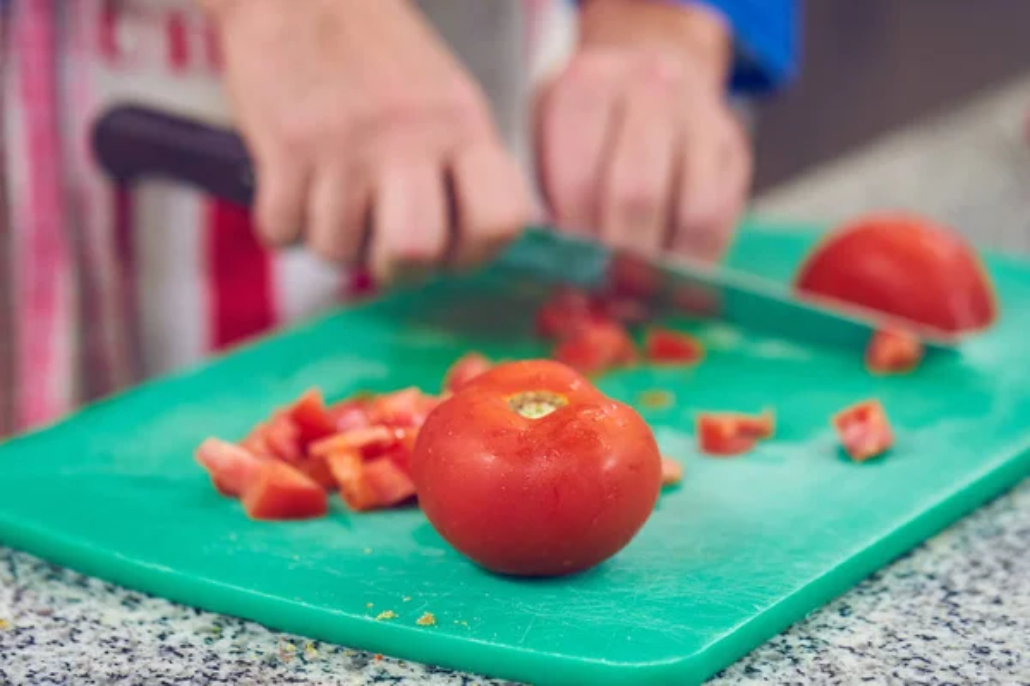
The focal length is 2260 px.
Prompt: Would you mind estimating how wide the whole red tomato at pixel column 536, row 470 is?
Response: 6.8 centimetres

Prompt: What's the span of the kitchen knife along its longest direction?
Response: 33.0 centimetres

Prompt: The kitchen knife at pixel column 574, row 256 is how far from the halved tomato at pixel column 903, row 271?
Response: 12.6 centimetres

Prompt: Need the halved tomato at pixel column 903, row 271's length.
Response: 6.9 centimetres

